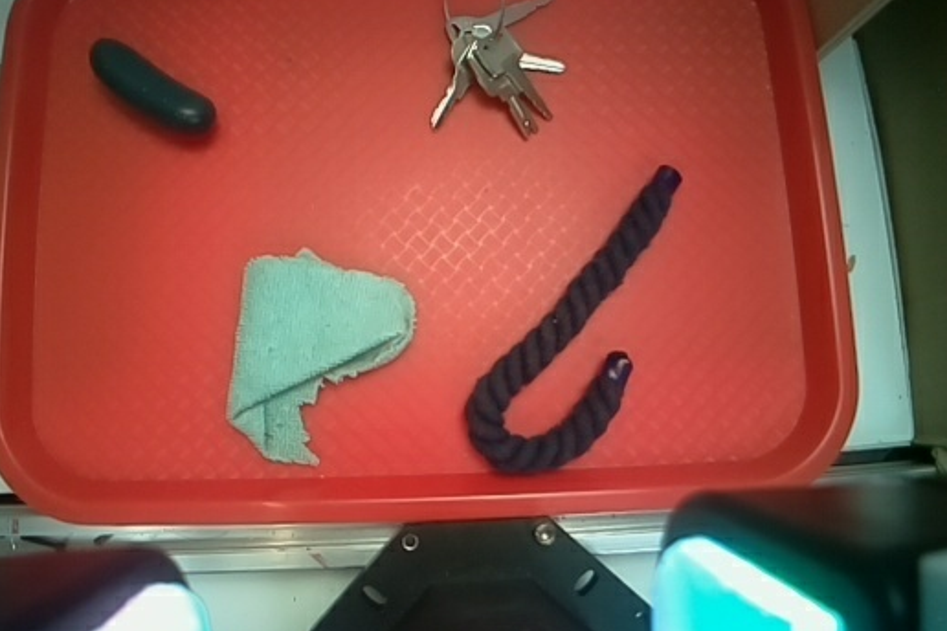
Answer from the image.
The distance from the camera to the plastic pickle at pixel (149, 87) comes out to 27 cm.
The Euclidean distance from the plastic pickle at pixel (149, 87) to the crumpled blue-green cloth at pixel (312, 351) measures 14 cm.
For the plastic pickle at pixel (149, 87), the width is 2 cm.
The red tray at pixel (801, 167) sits 29 cm from the camera.
